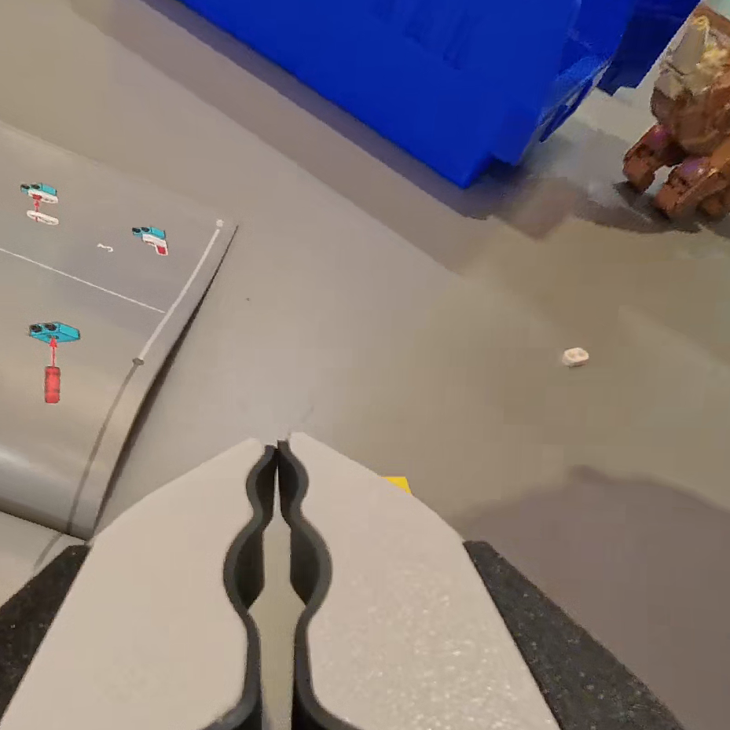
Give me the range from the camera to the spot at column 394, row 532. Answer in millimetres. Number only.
96
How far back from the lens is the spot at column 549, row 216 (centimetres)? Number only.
43.6
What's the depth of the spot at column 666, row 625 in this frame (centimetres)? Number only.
23.0
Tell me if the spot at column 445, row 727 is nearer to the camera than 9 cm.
yes
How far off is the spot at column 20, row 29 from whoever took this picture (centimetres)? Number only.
33.3
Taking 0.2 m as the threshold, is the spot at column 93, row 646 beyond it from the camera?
no
